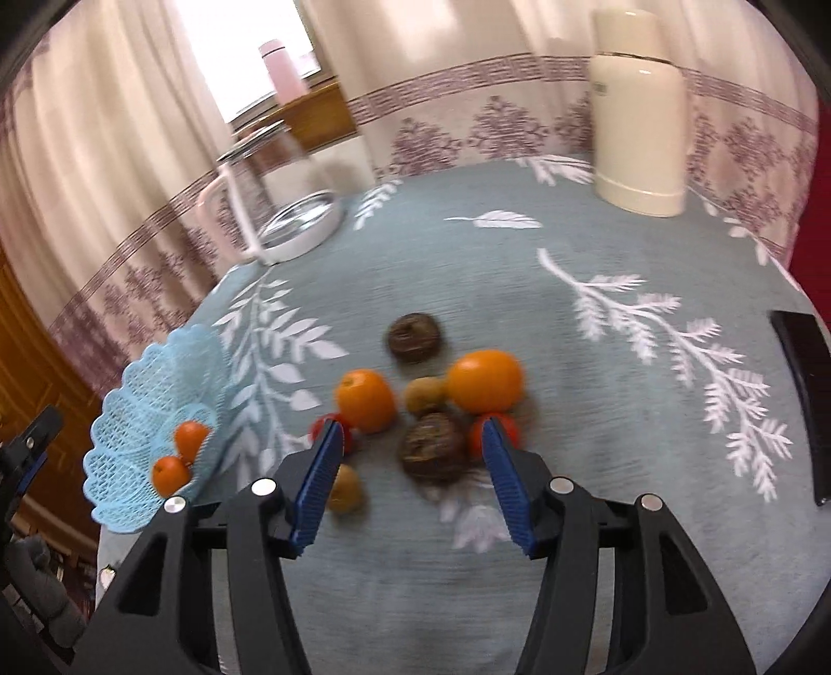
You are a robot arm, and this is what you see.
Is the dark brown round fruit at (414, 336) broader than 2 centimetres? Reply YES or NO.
YES
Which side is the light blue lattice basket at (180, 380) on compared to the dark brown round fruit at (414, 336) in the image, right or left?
left
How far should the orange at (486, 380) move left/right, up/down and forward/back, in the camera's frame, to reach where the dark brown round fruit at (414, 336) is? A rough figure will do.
left 4 centimetres / up 2 centimetres / forward 5 centimetres
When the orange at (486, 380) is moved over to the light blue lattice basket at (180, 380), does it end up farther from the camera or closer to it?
farther
